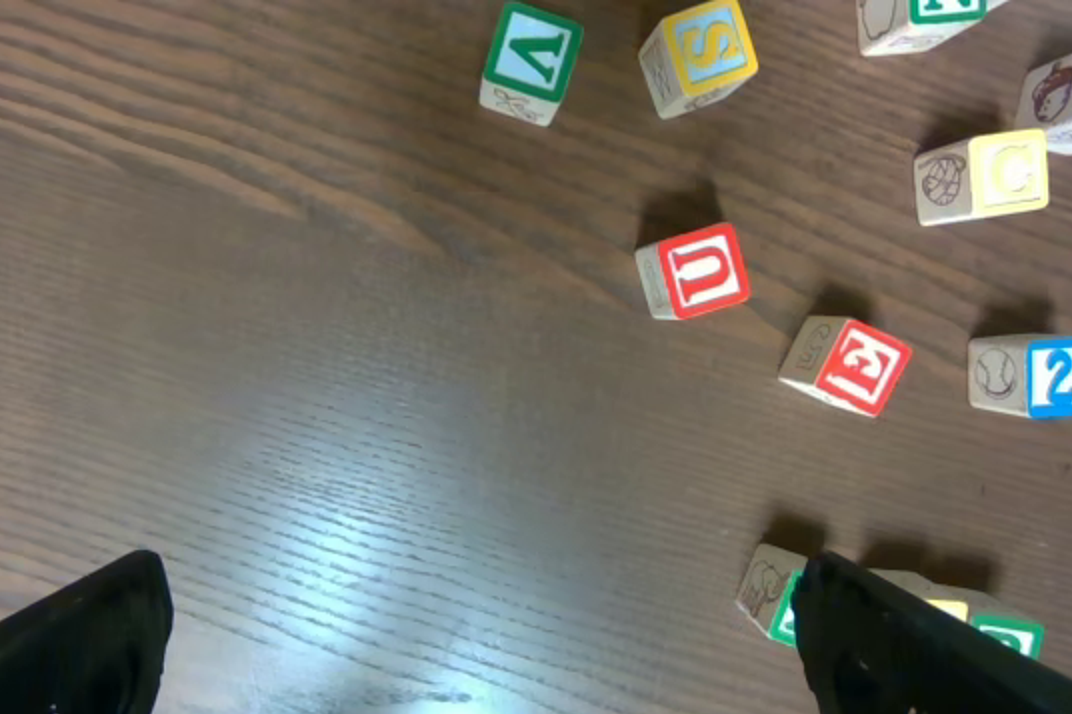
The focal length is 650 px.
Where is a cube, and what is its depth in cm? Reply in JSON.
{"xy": [537, 37], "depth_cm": 23.2}
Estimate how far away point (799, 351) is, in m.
0.27
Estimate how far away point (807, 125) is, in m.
0.27
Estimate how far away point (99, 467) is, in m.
0.27
